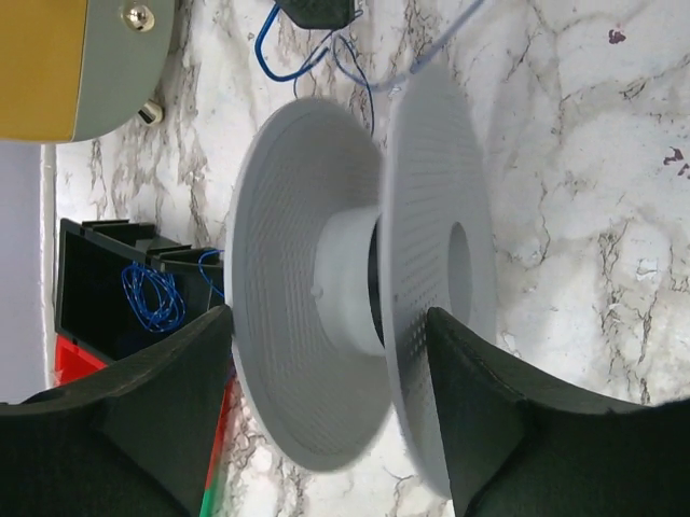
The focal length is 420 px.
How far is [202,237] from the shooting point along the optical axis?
42.2 cm

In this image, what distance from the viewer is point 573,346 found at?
0.285 metres

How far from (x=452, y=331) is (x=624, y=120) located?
22.2 cm

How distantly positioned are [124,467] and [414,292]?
9.0 centimetres

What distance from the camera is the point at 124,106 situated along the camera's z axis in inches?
14.49

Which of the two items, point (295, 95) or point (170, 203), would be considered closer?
point (295, 95)

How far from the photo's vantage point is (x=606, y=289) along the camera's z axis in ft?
0.891

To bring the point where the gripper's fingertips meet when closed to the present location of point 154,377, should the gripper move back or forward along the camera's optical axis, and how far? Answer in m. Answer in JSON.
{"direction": "back", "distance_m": 0.063}

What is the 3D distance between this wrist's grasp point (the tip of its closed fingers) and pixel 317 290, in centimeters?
2.8

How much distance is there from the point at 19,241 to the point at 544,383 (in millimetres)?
654

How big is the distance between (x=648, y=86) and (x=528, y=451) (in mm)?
272

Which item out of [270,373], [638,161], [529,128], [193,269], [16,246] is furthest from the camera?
[16,246]

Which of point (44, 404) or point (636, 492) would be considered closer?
point (636, 492)

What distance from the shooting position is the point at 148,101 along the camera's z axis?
0.403 m

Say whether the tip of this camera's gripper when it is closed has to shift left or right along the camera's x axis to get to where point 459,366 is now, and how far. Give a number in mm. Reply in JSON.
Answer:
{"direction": "right", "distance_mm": 34}

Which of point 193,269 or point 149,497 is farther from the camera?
point 193,269

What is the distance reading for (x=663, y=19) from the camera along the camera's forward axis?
0.240 m

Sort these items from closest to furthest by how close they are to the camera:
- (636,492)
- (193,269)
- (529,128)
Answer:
(636,492), (529,128), (193,269)

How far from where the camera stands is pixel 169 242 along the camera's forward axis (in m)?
0.428

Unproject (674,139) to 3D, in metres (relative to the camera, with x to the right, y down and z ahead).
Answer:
(0.191, -0.073, 0.245)

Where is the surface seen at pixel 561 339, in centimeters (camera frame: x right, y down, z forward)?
(14.6, 5.2, 28.8)

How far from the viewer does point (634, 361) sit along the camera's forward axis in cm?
27.0

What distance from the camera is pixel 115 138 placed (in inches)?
18.10

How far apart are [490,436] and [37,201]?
645 mm

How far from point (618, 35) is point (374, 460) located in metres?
0.360

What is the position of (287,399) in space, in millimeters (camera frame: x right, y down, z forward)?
(-23, 51, 159)

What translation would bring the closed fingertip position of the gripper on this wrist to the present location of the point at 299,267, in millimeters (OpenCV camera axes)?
(-13, -17, 21)
